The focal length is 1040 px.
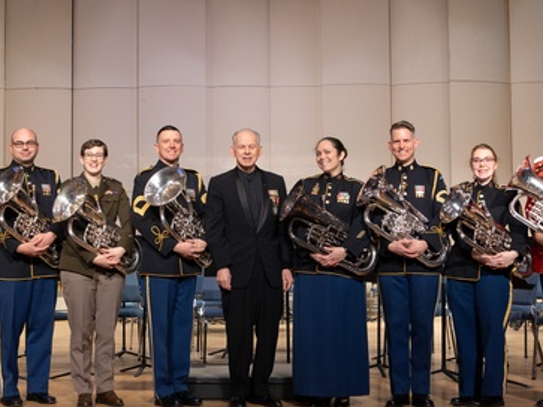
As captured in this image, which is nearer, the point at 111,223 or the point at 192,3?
the point at 111,223

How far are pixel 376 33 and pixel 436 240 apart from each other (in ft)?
29.6

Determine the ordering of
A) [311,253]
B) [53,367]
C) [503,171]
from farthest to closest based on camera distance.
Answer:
[503,171] → [53,367] → [311,253]

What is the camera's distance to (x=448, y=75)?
556 inches

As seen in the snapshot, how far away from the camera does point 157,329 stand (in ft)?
18.4

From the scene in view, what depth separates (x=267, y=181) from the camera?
5.71 meters

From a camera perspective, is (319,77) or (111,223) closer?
(111,223)

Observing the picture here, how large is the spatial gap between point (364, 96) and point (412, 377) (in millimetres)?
8808

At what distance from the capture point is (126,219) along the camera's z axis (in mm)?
5705

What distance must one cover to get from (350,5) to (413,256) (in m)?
9.17

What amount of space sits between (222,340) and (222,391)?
182 inches

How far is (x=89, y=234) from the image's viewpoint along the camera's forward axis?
5.57 metres

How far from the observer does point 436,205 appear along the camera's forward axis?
18.4ft

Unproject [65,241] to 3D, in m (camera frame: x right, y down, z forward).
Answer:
(-1.12, 0.21, 5.63)

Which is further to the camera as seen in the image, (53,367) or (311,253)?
(53,367)

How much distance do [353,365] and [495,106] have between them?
30.2 feet

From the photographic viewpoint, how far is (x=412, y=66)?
46.3 ft

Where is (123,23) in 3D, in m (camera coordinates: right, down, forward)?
(-2.02, -2.46, 14.16)

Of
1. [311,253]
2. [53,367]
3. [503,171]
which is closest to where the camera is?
[311,253]

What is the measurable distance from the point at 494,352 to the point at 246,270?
4.56 ft

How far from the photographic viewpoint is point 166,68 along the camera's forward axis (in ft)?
46.2

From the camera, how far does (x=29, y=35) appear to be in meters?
14.2

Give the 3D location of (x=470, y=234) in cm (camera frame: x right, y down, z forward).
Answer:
(108, 17, 561)
